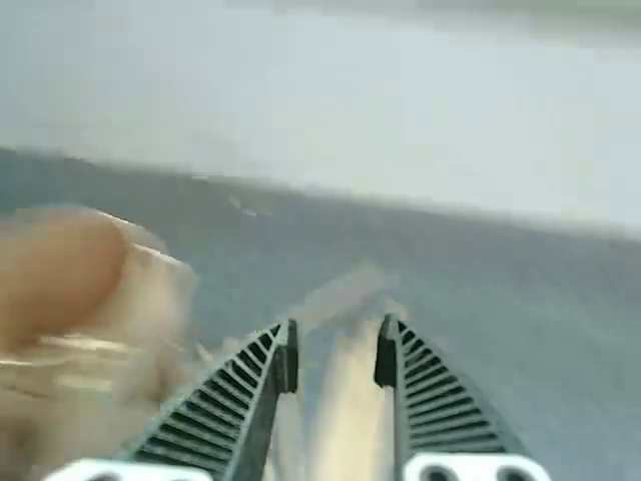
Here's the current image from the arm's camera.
Input: Relative to the camera, is point (248, 414) nearer than the cup seen at (60, 291)? (yes/no)
Output: Yes
Input: Relative to the camera, is point (42, 244) nearer than point (238, 397)? (yes/no)
Output: No
Input: Relative to the camera, is point (557, 206) nearer than point (440, 345)? (yes/no)
Output: No
Input: I'd like the distance from the camera to point (345, 142). I need it in cm. Round it. Just the number.
Output: 47
Input: Estimate depth: point (93, 42). I need it in cm. Round it. Just the number.
Output: 44
Input: How distant is the cup seen at (60, 291) from point (248, 414)? I need it in cm. Round it. Just the number.
Output: 17
Input: Between point (93, 42) and point (238, 397), what's the distance? I need it in cm. Round it. Just the number.
Output: 47
Input: Can you estimate how far point (345, 142) is from point (42, 244)? I need it in cm. Round it. Just the number.
Output: 32
